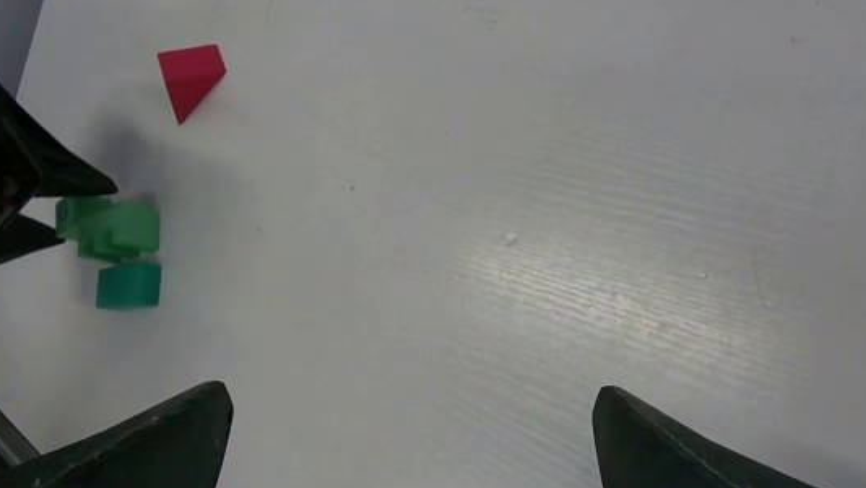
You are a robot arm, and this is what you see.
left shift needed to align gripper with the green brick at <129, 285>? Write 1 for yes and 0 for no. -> 1
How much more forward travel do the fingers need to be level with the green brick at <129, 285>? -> The green brick at <129, 285>: 0.22 metres.
